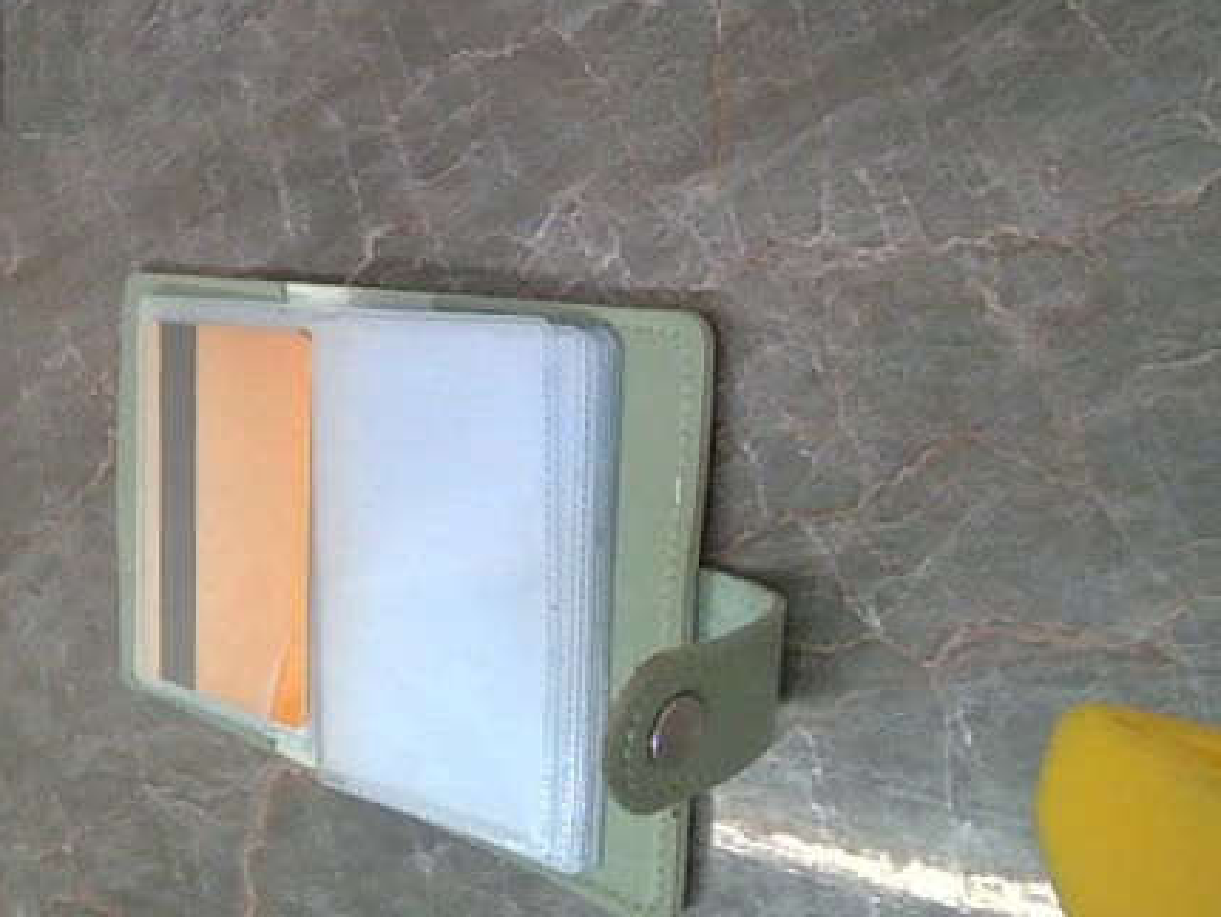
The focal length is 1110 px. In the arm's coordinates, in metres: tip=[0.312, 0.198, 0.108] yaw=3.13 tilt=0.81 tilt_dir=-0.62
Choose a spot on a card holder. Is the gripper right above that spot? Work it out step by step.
Card holder: pixel (651, 603)
Where the gripper would land: (889, 565)
Gap right in the picture ≈ -0.037 m
Gap up in the picture ≈ -0.010 m
Picture right, in the arm's axes = (cos(yaw), sin(yaw)) = (cos(3.13), sin(3.13)) = (-1.000, 0.012)
Picture up, in the arm's axes = (-sin(yaw), cos(yaw)) = (-0.012, -1.000)
Move = gap right × picture right + gap up × picture up = -0.037 × (-1.000, 0.012) + (-0.010) × (-0.012, -1.000) = (0.037, 0.010) m
New position = tip + move = (0.312, 0.198) + (0.037, 0.010) = (0.349, 0.208) m
Length of the move = √(0.037² + 0.010²) = 0.038 m
Lined up (within 0.02 m)? 0.038 ≥ 0.02, so no
